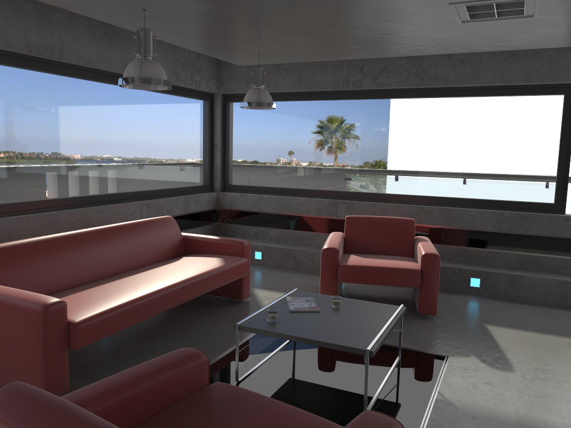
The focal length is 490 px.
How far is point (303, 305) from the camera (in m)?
3.90
